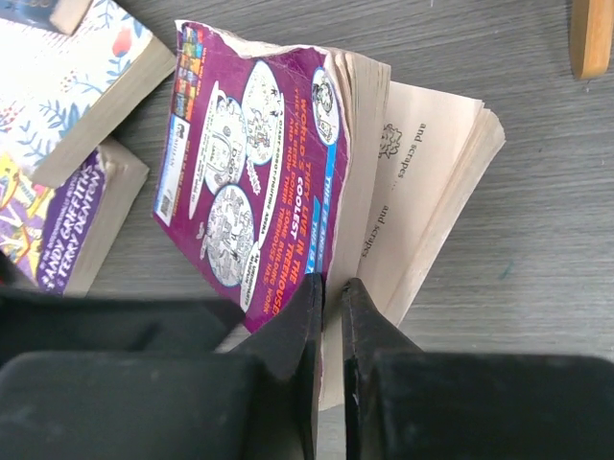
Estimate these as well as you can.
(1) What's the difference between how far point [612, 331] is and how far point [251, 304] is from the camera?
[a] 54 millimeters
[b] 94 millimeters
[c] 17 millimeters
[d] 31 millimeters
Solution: d
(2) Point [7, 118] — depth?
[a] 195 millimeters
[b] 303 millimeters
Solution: b
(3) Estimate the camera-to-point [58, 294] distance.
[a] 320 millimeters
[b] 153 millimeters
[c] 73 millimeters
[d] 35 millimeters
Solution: b
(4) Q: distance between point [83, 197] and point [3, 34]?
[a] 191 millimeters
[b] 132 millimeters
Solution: b
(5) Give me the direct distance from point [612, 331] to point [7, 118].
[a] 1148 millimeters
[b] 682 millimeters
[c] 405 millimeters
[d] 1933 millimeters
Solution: c
